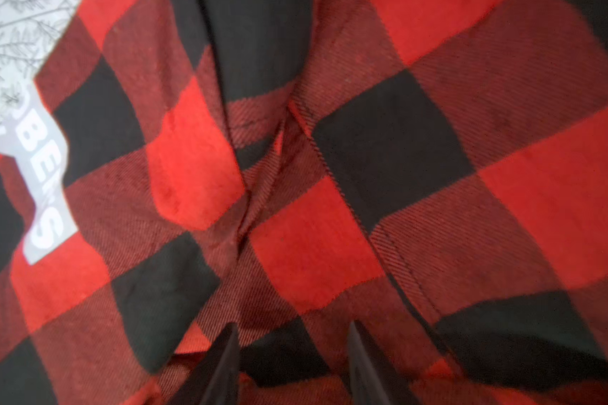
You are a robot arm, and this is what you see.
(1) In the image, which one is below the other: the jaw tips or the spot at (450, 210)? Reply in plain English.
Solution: In the image, the jaw tips are below the spot at (450, 210).
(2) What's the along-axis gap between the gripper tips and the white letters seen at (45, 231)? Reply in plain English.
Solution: About 3.4 cm along the axis.
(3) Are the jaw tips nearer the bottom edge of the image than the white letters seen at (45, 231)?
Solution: Yes.
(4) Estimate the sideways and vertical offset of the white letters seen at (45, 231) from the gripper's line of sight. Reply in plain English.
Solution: Move 11.5 cm to the left and 2.5 cm up.
